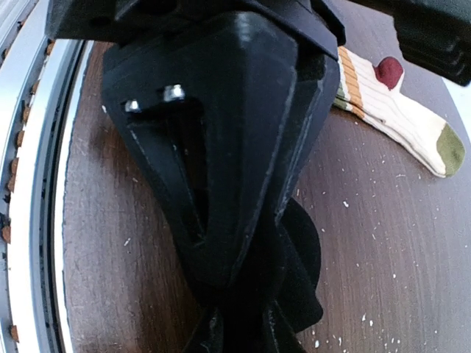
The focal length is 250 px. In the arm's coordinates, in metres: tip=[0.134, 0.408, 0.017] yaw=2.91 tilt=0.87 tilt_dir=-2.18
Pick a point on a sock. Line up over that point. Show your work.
Sock: pixel (369, 93)
Where the gripper would land: (242, 309)
Offset right in the picture ≈ 0.126 m
Offset up in the picture ≈ 0.154 m
Picture right, in the arm's axes = (cos(yaw), sin(yaw)) = (cos(2.91), sin(2.91)) = (-0.973, 0.230)
Picture up, in the arm's axes = (-sin(yaw), cos(yaw)) = (-0.230, -0.973)
Move = offset right · picture right + offset up · picture up = 0.126 · (-0.973, 0.230) + 0.154 · (-0.230, -0.973) = (-0.158, -0.121) m
Goal = tip + move = (0.134, 0.408) + (-0.158, -0.121) = (-0.024, 0.287) m
Length of the move = √((-0.158)² + (-0.121)²) = 0.199 m
Lined up to begin with (within 0.02 m)? 0.199 ≥ 0.02, so no
